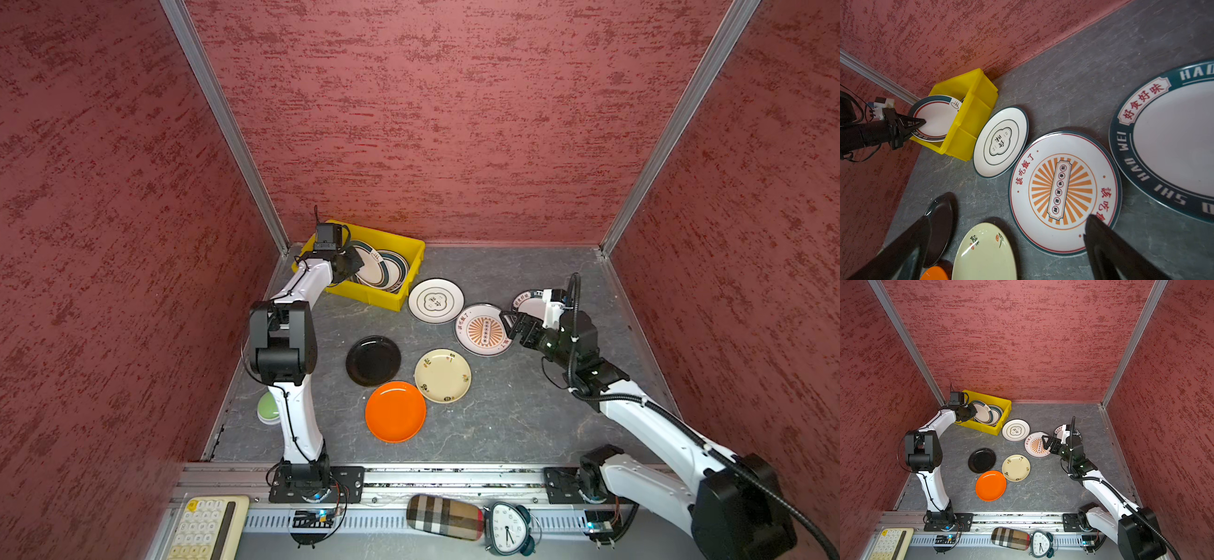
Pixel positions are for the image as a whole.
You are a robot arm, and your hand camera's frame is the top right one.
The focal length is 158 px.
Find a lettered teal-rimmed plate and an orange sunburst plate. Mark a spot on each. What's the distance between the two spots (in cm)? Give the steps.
Lettered teal-rimmed plate: at (1183, 145), depth ≈ 18.7 cm
Orange sunburst plate: at (1063, 191), depth ≈ 25.1 cm
Difference across the image ≈ 14.1 cm
Depth difference = 25.1 − 18.7 = 6.4 cm
Straight-line distance = √(difference across the image² + depth difference²) = √(14.1² + 6.4²) = 15.5 cm
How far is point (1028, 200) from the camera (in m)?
0.28
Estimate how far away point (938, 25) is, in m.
0.47
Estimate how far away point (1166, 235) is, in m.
0.17
